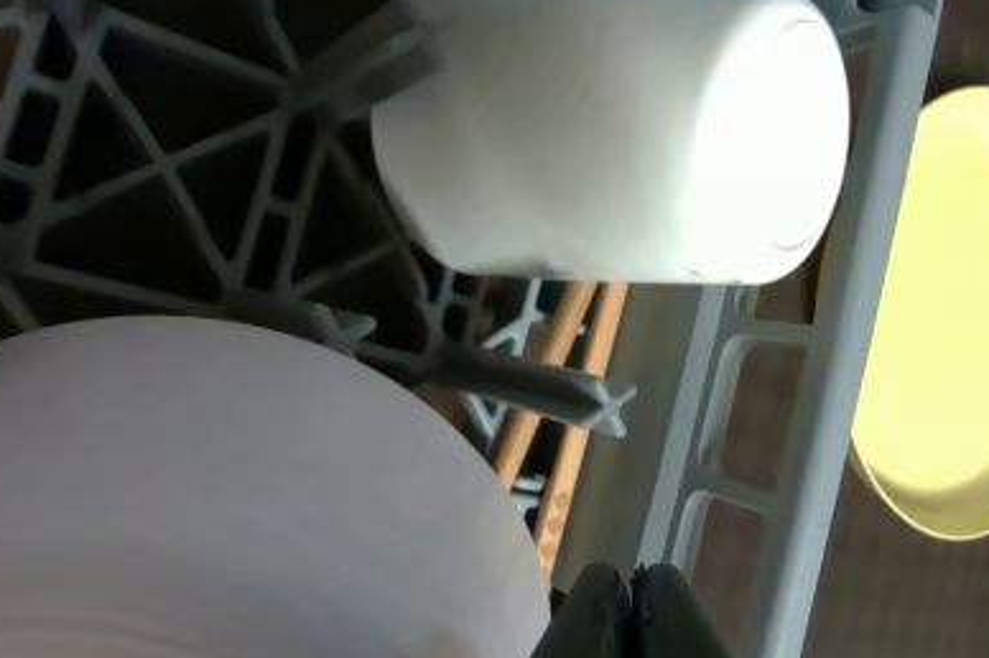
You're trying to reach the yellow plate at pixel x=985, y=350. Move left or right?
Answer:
Right!
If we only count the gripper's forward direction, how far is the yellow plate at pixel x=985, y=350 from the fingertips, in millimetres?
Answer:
Approximately 260 mm.
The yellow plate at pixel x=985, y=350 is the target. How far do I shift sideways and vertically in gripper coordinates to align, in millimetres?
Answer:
Right by 167 mm, down by 109 mm.
